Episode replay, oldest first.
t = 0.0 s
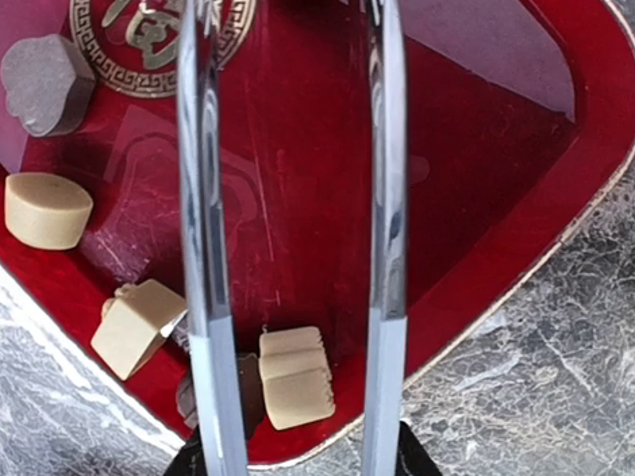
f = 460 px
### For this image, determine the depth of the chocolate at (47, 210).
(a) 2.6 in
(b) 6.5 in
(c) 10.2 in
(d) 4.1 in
d

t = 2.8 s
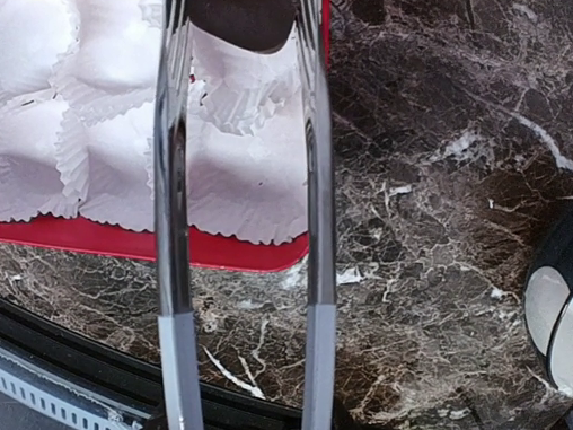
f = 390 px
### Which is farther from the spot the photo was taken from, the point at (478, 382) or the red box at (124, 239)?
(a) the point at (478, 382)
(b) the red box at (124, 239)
a

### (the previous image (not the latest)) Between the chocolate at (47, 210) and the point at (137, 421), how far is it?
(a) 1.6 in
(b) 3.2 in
b

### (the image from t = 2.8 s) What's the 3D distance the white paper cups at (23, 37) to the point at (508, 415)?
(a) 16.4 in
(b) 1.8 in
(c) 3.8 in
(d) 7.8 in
a

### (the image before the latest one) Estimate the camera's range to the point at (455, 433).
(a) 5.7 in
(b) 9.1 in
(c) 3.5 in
a

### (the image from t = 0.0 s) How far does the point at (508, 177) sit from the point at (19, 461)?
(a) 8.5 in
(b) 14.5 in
a

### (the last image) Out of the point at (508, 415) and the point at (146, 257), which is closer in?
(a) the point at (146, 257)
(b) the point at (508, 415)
a

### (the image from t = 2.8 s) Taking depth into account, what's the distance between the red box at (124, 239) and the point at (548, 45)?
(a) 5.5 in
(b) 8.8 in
b

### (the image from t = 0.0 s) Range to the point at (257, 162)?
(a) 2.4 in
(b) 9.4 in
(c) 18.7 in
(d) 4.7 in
d

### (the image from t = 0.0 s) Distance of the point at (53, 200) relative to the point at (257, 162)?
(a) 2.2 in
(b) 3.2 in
a

